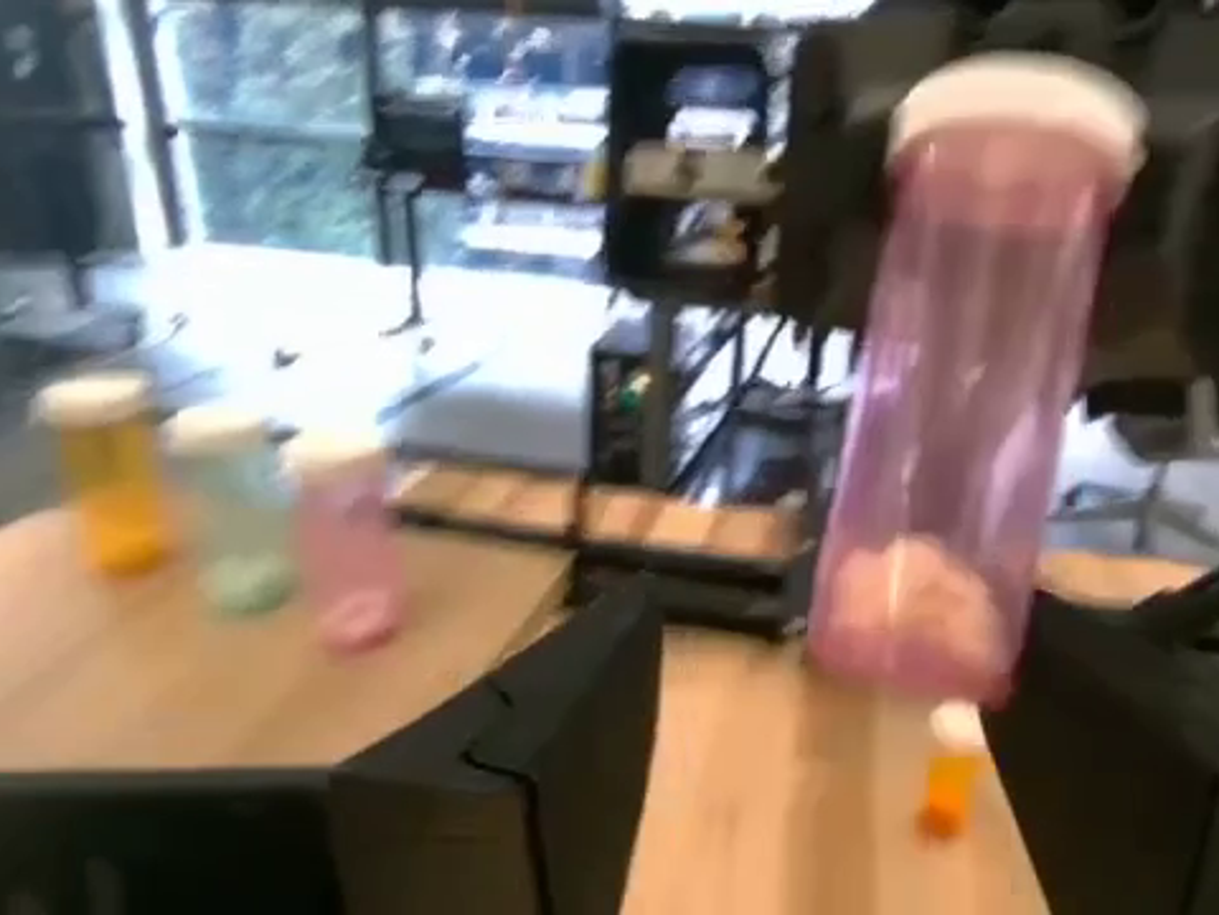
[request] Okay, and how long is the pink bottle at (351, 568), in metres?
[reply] 0.06 m
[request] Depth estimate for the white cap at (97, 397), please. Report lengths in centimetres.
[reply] 25 cm
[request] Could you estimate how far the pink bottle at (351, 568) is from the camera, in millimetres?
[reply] 234 mm
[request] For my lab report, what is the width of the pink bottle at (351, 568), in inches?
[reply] 1 in
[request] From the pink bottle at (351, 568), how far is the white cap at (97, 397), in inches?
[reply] 4 in
